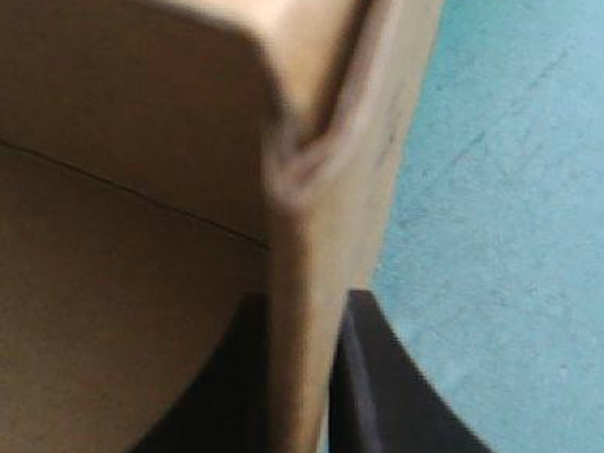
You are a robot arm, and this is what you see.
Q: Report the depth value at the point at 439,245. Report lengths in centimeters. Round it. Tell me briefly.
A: Relative to the camera, the point at 439,245 sits at a depth of 28 centimeters.
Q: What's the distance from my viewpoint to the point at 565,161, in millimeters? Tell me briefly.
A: Along the camera's viewing axis, the point at 565,161 is 299 millimeters out.
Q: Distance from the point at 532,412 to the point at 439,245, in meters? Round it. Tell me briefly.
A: A string stretched from the point at 439,245 to the point at 532,412 would measure 0.06 meters.
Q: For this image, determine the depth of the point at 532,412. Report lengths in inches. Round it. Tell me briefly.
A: The point at 532,412 is at a depth of 10 inches.
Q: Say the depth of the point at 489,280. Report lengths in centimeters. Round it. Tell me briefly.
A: The point at 489,280 has a depth from the camera of 28 centimeters.
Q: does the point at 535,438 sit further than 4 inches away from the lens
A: Yes
